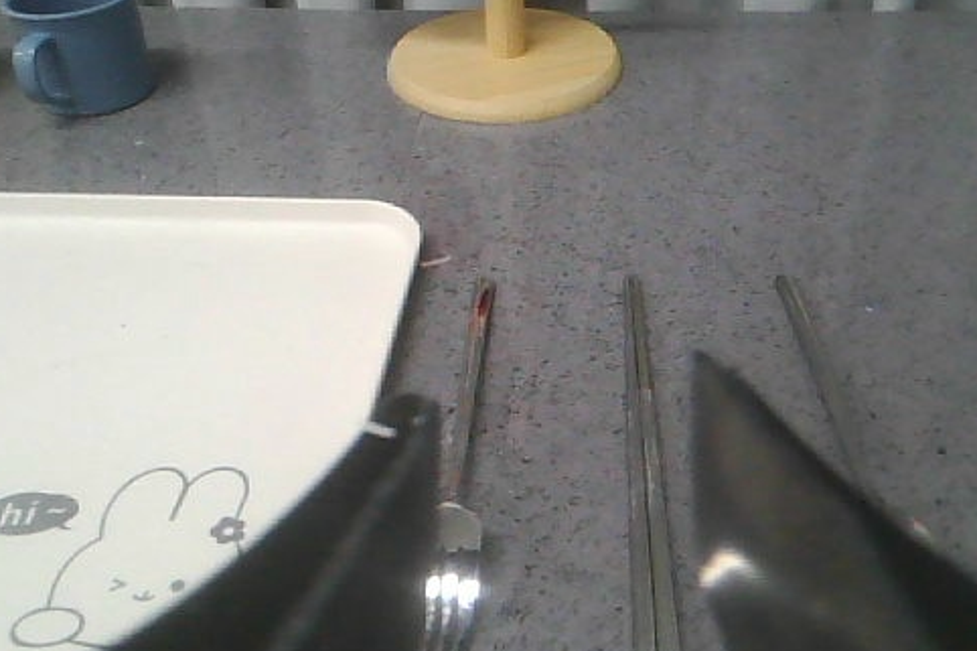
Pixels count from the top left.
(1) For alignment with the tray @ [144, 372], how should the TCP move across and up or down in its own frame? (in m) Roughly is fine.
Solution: 0.17 m left / 0.14 m down
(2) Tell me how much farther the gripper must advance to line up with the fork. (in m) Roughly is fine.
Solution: 0.16 m
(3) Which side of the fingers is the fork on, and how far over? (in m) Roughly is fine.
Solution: 0.04 m left
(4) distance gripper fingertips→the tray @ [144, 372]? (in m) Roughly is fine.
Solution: 0.34 m
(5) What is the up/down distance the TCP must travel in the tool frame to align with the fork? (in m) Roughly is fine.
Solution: 0.16 m down
